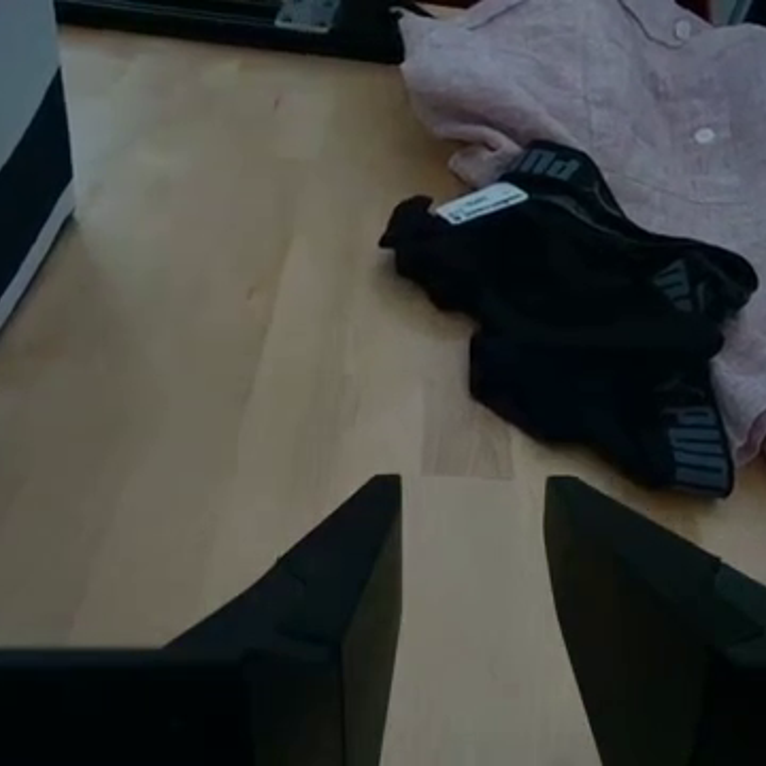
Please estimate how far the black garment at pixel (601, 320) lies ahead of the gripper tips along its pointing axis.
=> 9.6 inches.
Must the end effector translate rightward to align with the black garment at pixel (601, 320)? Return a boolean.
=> True
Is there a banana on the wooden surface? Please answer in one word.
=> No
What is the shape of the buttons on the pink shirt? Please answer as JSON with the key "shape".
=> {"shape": "round"}
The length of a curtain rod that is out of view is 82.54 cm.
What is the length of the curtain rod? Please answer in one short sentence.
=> The curtain rod is 82.54 cm long.
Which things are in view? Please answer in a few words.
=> Black garment, pink shirt, gripper jaws, wooden surface
